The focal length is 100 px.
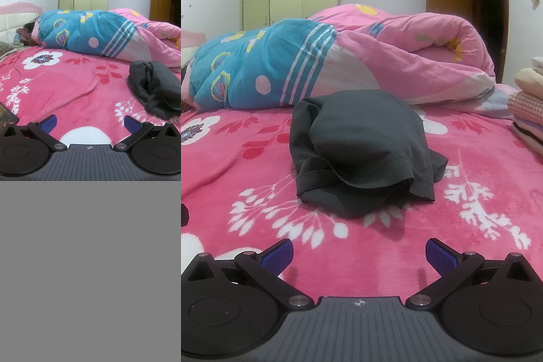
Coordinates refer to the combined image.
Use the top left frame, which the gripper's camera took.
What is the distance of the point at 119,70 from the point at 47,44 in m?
0.515

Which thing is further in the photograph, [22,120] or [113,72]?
[113,72]

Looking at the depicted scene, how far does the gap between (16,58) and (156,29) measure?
2.980 feet

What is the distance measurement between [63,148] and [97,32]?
0.522 metres

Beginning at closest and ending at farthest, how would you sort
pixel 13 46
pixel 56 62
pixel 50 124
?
pixel 50 124 < pixel 56 62 < pixel 13 46

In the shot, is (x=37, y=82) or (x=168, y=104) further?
(x=37, y=82)

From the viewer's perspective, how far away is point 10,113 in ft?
0.618

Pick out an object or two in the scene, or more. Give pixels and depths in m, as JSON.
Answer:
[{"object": "blanket", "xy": [62, 90], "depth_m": 0.287}]

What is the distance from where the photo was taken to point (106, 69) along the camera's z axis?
1.431 ft

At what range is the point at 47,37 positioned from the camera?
598 millimetres

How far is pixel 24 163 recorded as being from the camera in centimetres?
3.9

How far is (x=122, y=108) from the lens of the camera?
0.245 metres

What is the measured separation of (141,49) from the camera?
17.13 inches

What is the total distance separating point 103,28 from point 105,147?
20.49 inches

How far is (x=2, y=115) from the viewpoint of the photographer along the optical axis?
0.588 feet

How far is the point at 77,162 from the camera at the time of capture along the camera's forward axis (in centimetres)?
4.7

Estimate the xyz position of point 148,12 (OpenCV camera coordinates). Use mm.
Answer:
(1309, -1778, 1583)

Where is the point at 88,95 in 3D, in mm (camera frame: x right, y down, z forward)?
(-5, 14, 278)
